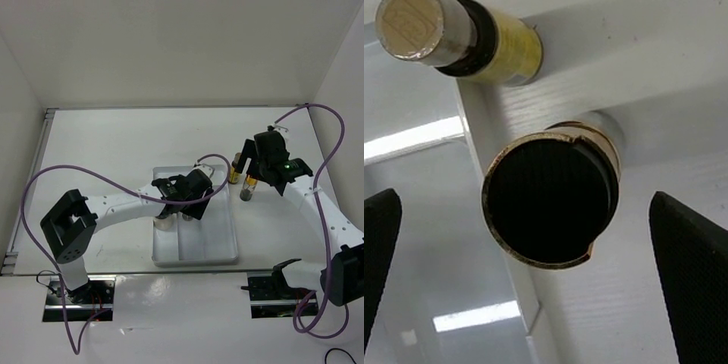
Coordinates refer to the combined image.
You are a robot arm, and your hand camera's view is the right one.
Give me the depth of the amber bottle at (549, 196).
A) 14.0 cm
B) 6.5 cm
A
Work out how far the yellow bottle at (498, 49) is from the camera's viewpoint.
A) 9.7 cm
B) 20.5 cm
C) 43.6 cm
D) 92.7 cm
B
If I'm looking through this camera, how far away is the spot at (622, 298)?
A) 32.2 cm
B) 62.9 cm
A
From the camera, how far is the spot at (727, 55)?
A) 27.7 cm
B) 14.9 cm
A
